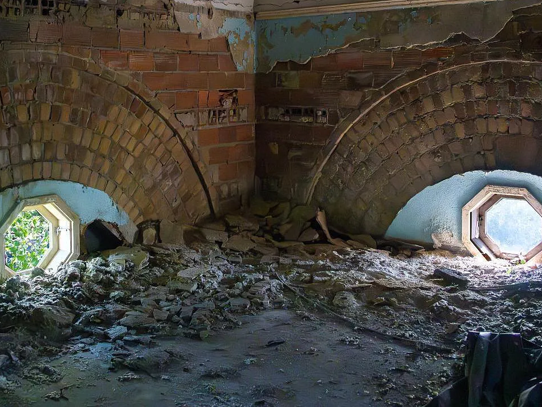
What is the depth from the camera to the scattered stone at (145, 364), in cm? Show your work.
Edges: (125, 358), (165, 368)
Real size across the line of sight ≈ 20.0 cm
Size in pixels = √((165 - 125)² + (368 - 358)²) = 41 px
Focal length ≈ 600 px
Depth = focal length × real size / size in pixels = 600 × 20.0 / 41 = 292.7 cm
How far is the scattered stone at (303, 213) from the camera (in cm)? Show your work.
Edges: (289, 213), (315, 213)
Real size across the line of sight ≈ 22.7 cm
Size in pixels = 315 - 289 = 26 px
Depth = focal length × real size / size in pixels = 600 × 22.7 / 26 = 523.8 cm
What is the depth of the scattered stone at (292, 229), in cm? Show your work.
Edges: (279, 228), (303, 228)
Real size across the line of sight ≈ 20.2 cm
Size in pixels = 303 - 279 = 24 px
Depth = focal length × real size / size in pixels = 600 × 20.2 / 24 = 505.0 cm
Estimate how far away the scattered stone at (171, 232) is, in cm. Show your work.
Edges: (167, 220), (167, 244)
Real size across the line of sight ≈ 19.2 cm
Size in pixels = 244 - 220 = 24 px
Depth = focal length × real size / size in pixels = 600 × 19.2 / 24 = 480.0 cm
